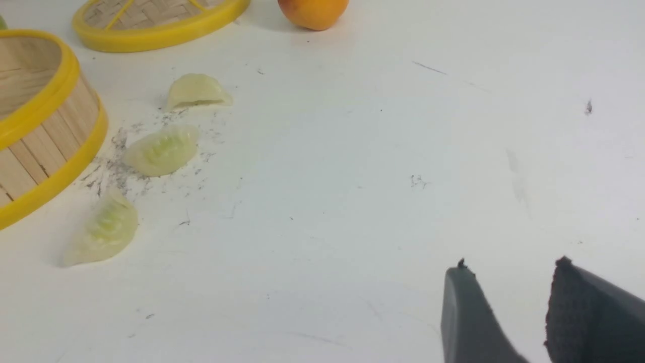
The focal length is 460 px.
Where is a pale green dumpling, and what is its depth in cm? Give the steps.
Location: (164, 150)
Edge pixels: (131, 166), (198, 136)
Size in pixels = sqrt((198 - 131)^2 + (166 - 136)^2) = 73 px
Real size: about 5.6 cm
Depth = focal length * real size / size in pixels = 460 * 5.6 / 73 = 35.3 cm
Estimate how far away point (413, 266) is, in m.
0.27
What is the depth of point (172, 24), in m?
0.50
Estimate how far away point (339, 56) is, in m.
0.46
